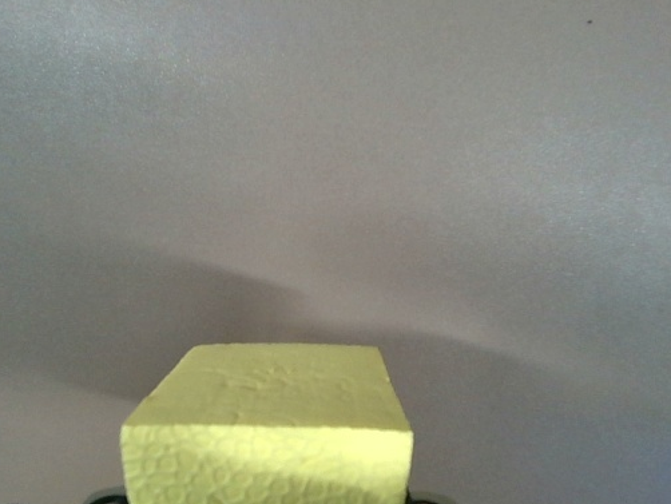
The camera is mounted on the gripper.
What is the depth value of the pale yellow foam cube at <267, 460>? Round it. Somewhere near 10 centimeters.
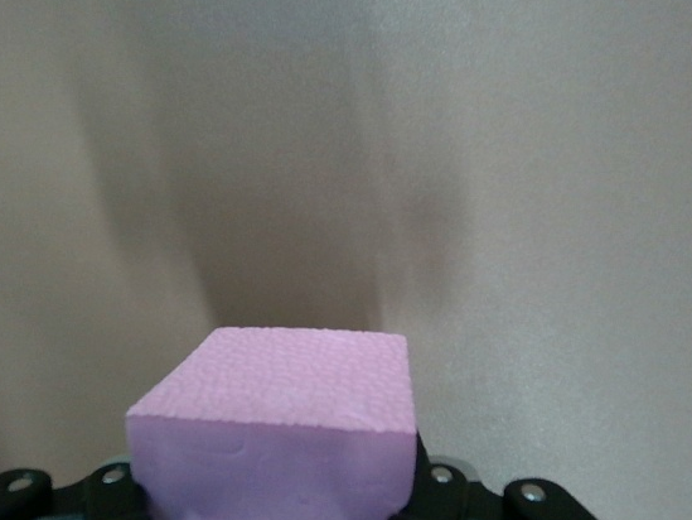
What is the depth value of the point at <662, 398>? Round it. Somewhere near 19 centimeters.
